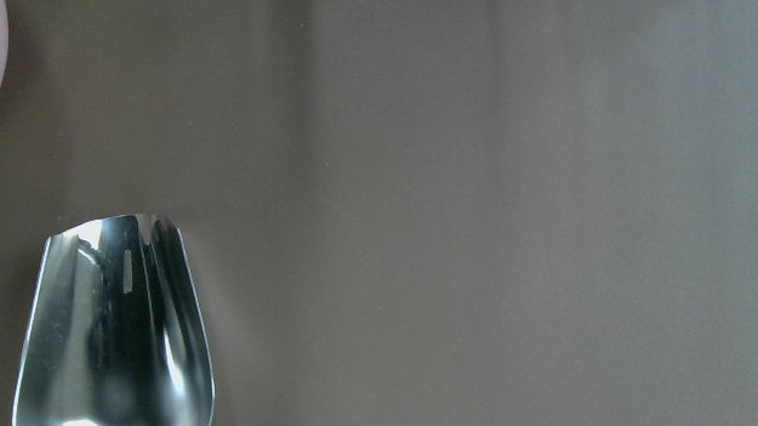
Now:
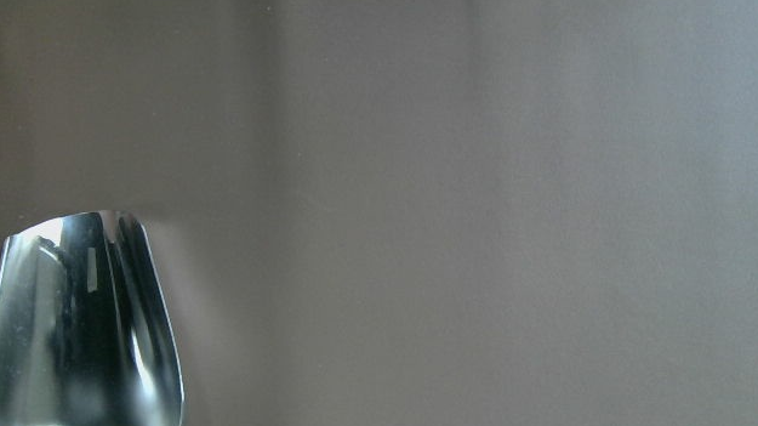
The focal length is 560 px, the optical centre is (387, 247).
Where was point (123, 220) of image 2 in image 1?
[159, 223]
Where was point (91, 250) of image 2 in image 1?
[127, 252]
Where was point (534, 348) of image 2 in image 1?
[549, 356]
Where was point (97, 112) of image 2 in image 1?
[135, 120]
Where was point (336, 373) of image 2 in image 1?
[357, 375]
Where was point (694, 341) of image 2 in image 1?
[704, 353]
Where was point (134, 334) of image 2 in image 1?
[166, 333]
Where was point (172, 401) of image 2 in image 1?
[203, 398]
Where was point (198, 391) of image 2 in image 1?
[224, 390]
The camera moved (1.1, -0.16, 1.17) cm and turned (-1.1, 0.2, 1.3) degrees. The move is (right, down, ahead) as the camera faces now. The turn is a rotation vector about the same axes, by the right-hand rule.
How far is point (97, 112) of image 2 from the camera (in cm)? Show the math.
In image 1: (135, 120)
Lens distortion: small
With the camera's turn undone = (135, 120) rotated by (1.1, -0.2, -1.3) degrees = (129, 114)
Disparity in x = 129 − 97 = 32 px
Pixels from centre = 129 − 387 = -258 px
Depth = (focal length × move right − pixels from centre × move ahead) / disparity = (560 × 1.1 − (-258) × 1.17) / 32 = (616 − (-301.86)) / 32 = 917.86 / 32 = 28.7 cm
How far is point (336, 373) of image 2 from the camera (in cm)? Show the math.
In image 1: (357, 375)
Lens distortion: small
With the camera's turn undone = (357, 375) rotated by (1.1, -0.2, -1.3) degrees = (358, 364)
Disparity in x = 358 − 336 = 22 px
Pixels from centre = 358 − 387 = -29 px
Depth = (focal length × move right − pixels from centre × move ahead) / disparity = (560 × 1.1 − (-29) × 1.17) / 22 = (616 − (-33.93)) / 22 = 649.93 / 22 = 29.5 cm
